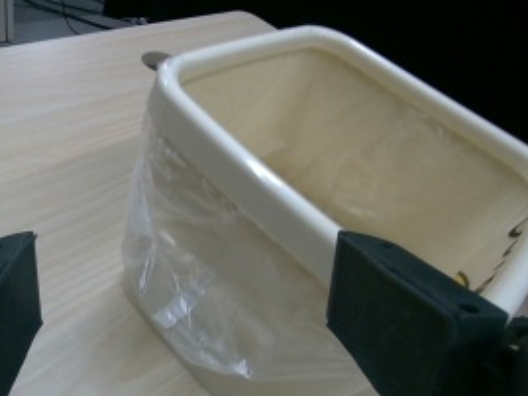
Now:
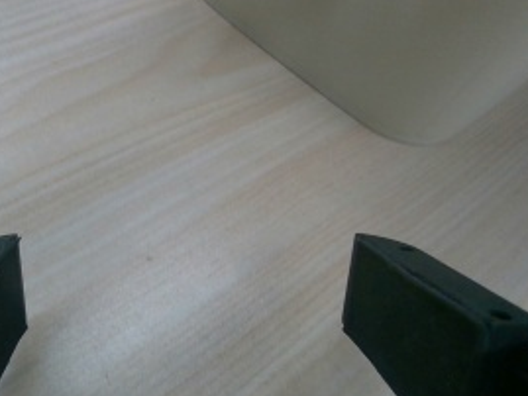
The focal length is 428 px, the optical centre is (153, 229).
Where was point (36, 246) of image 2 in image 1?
out of view
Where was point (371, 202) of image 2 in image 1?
out of view
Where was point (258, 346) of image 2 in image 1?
out of view
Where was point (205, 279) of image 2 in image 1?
out of view
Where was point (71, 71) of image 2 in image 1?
[24, 387]
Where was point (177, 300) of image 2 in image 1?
out of view
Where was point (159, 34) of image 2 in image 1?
[91, 338]
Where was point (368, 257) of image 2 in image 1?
on the gripper
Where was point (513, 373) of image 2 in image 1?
on the gripper
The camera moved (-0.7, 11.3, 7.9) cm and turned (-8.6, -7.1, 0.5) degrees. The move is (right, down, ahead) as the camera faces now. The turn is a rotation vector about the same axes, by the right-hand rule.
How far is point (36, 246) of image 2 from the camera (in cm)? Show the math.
Match in image 1: out of view, so can't triangulate
Depth ≈ 12.7 cm
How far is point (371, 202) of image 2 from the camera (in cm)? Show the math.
Match in image 1: out of view, so can't triangulate
Depth ≈ 15.1 cm
